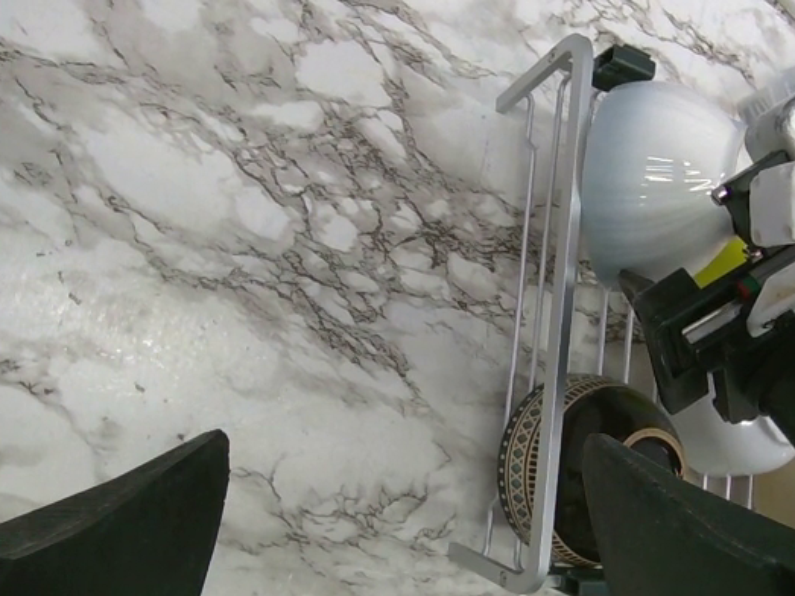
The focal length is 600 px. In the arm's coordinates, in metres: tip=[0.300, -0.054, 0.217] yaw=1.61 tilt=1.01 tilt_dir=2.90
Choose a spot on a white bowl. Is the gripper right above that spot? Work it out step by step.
White bowl: at (661, 145)
Spot straight below the gripper: (275, 432)
Offset right in the image ≈ 0.163 m
Offset up in the image ≈ 0.141 m
Image right, in the arm's axes = (cos(yaw), sin(yaw)) = (cos(1.61), sin(1.61)) = (-0.039, 0.999)
Image up, in the arm's axes = (-sin(yaw), cos(yaw)) = (-0.999, -0.039)
Move = offset right · image right + offset up · image up = 0.163 · (-0.039, 0.999) + 0.141 · (-0.999, -0.039) = (-0.147, 0.157) m
New position = tip + move = (0.300, -0.054) + (-0.147, 0.157) = (0.153, 0.103) m
Length of the move = √((-0.147)² + 0.157²) = 0.215 m
Lined up (within 0.02 m)? 0.215 ≥ 0.02, so no
